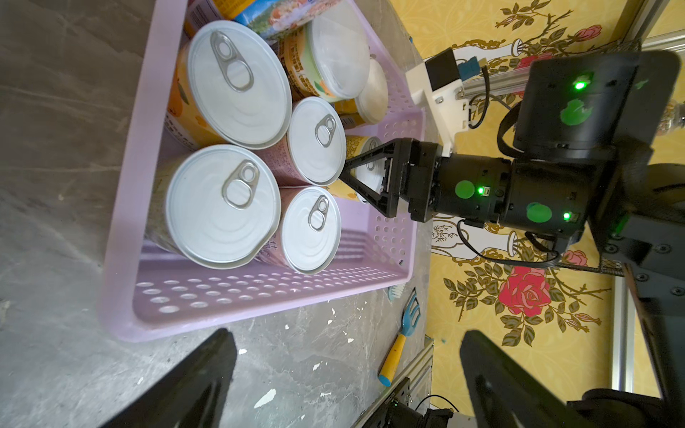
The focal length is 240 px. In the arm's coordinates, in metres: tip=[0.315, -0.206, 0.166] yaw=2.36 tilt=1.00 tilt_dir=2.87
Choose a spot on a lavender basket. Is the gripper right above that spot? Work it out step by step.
Lavender basket: at (123, 186)
Where the gripper would land: (199, 277)
Offset right in the picture: about -0.049 m
Offset up in the picture: about 0.060 m
Picture right, in the arm's axes = (cos(yaw), sin(yaw)) = (cos(2.36), sin(2.36)) = (-0.710, 0.704)
Picture up, in the arm's axes = (-sin(yaw), cos(yaw)) = (-0.704, -0.710)
Move = offset right * picture right + offset up * picture up = -0.049 * (-0.710, 0.704) + 0.060 * (-0.704, -0.710) = (-0.007, -0.077) m
Goal = tip + move = (0.315, -0.206) + (-0.007, -0.077) = (0.308, -0.283) m
Distance to move = sqrt((-0.007)^2 + (-0.077)^2) = 0.077 m
Lined up (within 0.02 m)? 0.077 >= 0.02, so no
